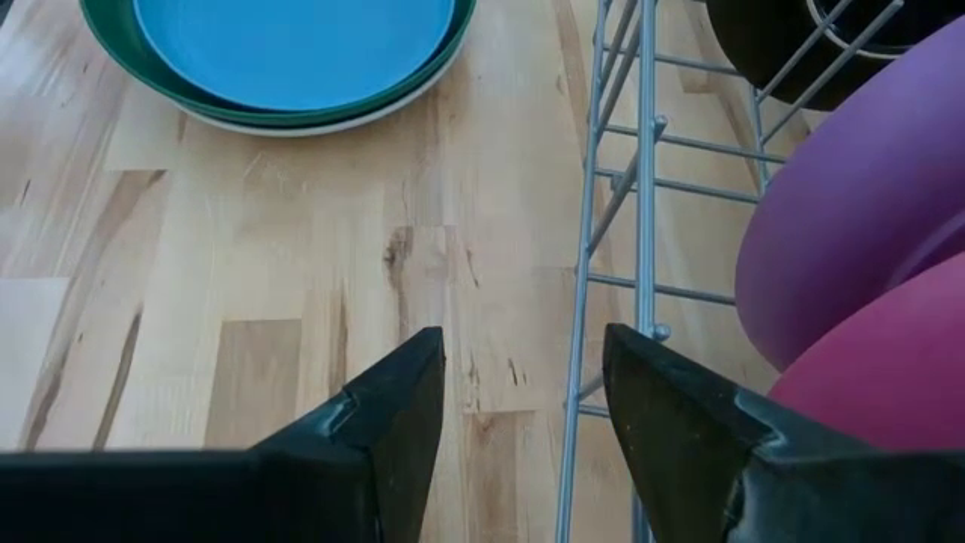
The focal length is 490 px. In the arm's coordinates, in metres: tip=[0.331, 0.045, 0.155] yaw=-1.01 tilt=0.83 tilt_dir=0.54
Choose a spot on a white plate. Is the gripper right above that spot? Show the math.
White plate: at (273, 133)
Where the gripper would land: (492, 450)
Offset right in the image ≈ -0.132 m
Offset up in the image ≈ 0.173 m
Image right, in the arm's axes = (cos(yaw), sin(yaw)) = (cos(-1.01), sin(-1.01)) = (0.532, -0.847)
Image up, in the arm's axes = (-sin(yaw), cos(yaw)) = (0.847, 0.532)
Move = offset right · image right + offset up · image up = -0.132 · (0.532, -0.847) + 0.173 · (0.847, 0.532) = (0.076, 0.204) m
Target = tip + move = (0.331, 0.045) + (0.076, 0.204) = (0.407, 0.249) m
Length of the move = √(0.076² + 0.204²) = 0.218 m
Lined up (within 0.02 m)? 0.218 ≥ 0.02, so no
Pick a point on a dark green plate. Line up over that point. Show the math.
Dark green plate: at (101, 23)
Where the gripper would land: (492, 450)
Offset right in the image ≈ -0.241 m
Offset up in the image ≈ 0.235 m
Image right, in the arm's axes = (cos(yaw), sin(yaw)) = (cos(-1.01), sin(-1.01)) = (0.532, -0.847)
Image up, in the arm's axes = (-sin(yaw), cos(yaw)) = (0.847, 0.532)
Move = offset right · image right + offset up · image up = -0.241 · (0.532, -0.847) + 0.235 · (0.847, 0.532) = (0.071, 0.329) m
Target = tip + move = (0.331, 0.045) + (0.071, 0.329) = (0.402, 0.374) m
Length of the move = √(0.071² + 0.329²) = 0.337 m
Already lined up (within 0.02 m)? 0.337 ≥ 0.02, so no
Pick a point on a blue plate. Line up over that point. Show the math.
Blue plate: at (282, 55)
Where the gripper would land: (492, 450)
Offset right in the image ≈ -0.144 m
Offset up in the image ≈ 0.251 m
Image right, in the arm's axes = (cos(yaw), sin(yaw)) = (cos(-1.01), sin(-1.01)) = (0.532, -0.847)
Image up, in the arm's axes = (-sin(yaw), cos(yaw)) = (0.847, 0.532)
Move = offset right · image right + offset up · image up = -0.144 · (0.532, -0.847) + 0.251 · (0.847, 0.532) = (0.136, 0.256) m
Target = tip + move = (0.331, 0.045) + (0.136, 0.256) = (0.467, 0.301) m
Length of the move = √(0.136² + 0.256²) = 0.290 m
Already lined up (within 0.02 m)? 0.290 ≥ 0.02, so no
